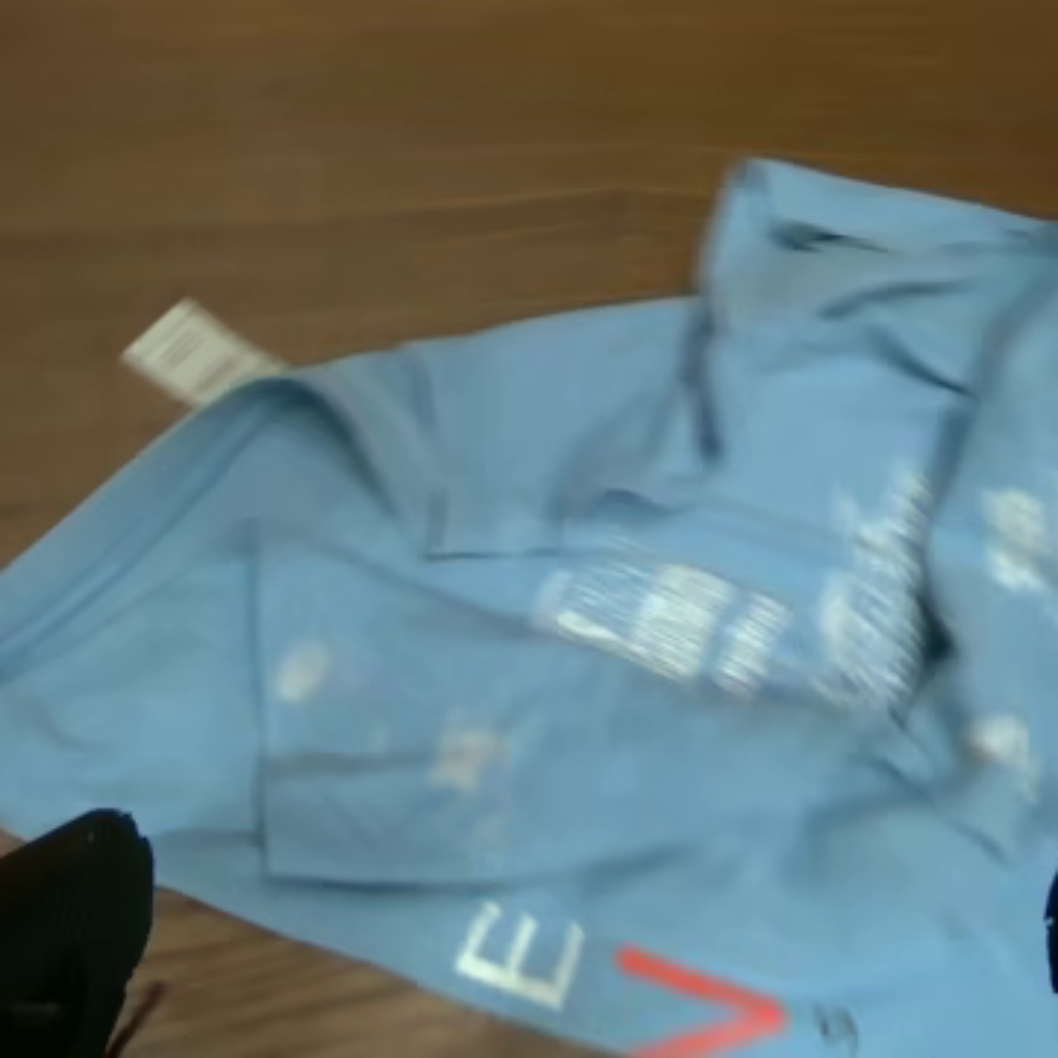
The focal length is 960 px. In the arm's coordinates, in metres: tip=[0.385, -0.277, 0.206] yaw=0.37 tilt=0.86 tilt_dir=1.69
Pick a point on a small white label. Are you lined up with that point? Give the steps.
Small white label: at (189, 354)
Where the gripper would land if it went straight down: (410, 889)
Error right in the picture ≈ -0.087 m
Error up in the picture ≈ 0.167 m
Picture right, in the arm's axes = (cos(yaw), sin(yaw)) = (cos(0.37), sin(0.37)) = (0.932, 0.362)
Picture up, in the arm's axes = (-sin(yaw), cos(yaw)) = (-0.362, 0.932)
Move = error right × picture right + error up × picture up = -0.087 × (0.932, 0.362) + 0.167 × (-0.362, 0.932) = (-0.142, 0.124) m
Goal = tip + move = (0.385, -0.277) + (-0.142, 0.124) = (0.243, -0.153) m
Length of the move = √((-0.142)² + 0.124²) = 0.189 m
Lined up (within 0.02 m)? 0.189 ≥ 0.02, so no
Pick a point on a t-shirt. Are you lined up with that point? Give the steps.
T-shirt: at (615, 650)
Where the gripper would land if it went straight down: (410, 889)
Error right in the picture ≈ 0.063 m
Error up in the picture ≈ 0.077 m
Picture right, in the arm's axes = (cos(yaw), sin(yaw)) = (cos(0.37), sin(0.37)) = (0.932, 0.362)
Picture up, in the arm's axes = (-sin(yaw), cos(yaw)) = (-0.362, 0.932)
Move = error right × picture right + error up × picture up = 0.063 × (0.932, 0.362) + 0.077 × (-0.362, 0.932) = (0.031, 0.095) m
Goal = tip + move = (0.385, -0.277) + (0.031, 0.095) = (0.416, -0.182) m
Length of the move = √(0.031² + 0.095²) = 0.100 m
Lined up (within 0.02 m)? 0.100 ≥ 0.02, so no
